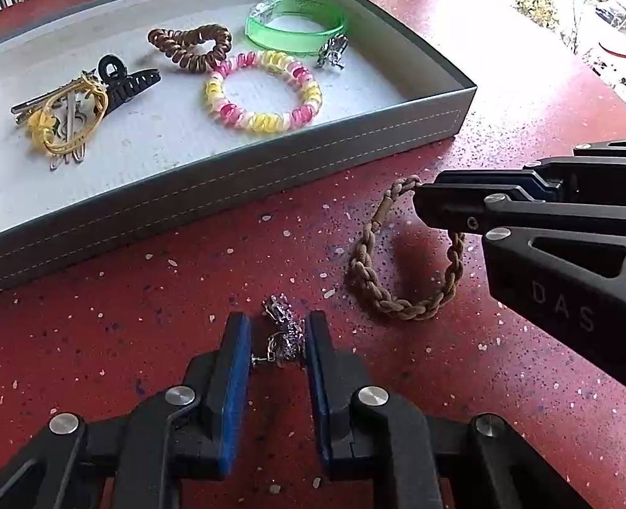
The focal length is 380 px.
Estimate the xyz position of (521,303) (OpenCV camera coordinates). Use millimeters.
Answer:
(51, 13, 83)

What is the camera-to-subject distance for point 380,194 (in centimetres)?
18.0

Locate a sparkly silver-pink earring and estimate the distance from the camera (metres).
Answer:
(284, 334), 0.136 metres

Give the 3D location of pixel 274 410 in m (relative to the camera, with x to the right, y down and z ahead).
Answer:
(-0.012, 0.055, 0.127)

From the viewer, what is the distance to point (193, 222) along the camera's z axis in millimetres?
161

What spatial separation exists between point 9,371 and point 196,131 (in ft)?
0.48

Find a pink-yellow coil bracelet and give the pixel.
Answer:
(261, 100)

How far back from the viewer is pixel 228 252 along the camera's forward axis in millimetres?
156

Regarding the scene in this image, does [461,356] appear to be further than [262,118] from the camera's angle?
No

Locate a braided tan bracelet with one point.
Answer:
(398, 270)

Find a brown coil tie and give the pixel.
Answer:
(190, 48)

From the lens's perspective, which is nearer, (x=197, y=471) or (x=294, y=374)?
(x=197, y=471)

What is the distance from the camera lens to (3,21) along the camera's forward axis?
260 mm

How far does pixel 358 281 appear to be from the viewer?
0.511ft

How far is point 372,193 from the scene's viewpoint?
0.591 feet

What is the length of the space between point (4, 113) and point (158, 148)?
139mm

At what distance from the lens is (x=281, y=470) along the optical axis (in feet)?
0.38

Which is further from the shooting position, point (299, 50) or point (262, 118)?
point (299, 50)

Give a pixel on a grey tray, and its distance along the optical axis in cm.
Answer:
(175, 206), 14.5 cm

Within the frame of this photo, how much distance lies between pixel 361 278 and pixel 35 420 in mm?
144

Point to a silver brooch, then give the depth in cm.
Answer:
[331,52], 21.7 cm

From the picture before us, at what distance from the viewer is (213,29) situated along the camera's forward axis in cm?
20.3

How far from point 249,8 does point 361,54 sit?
0.362 ft
